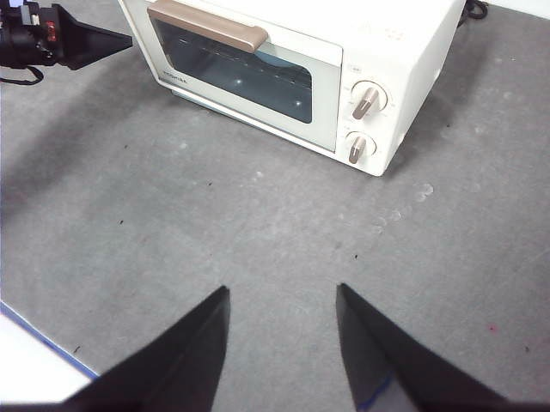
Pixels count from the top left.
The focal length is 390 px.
Lining my fingers up with the oven near (405, 103) takes a sideways move of 118 millimeters right.
In the tool frame, the up-or-down offset from the tool line to the oven near (405, 103) is 28 millimeters up.
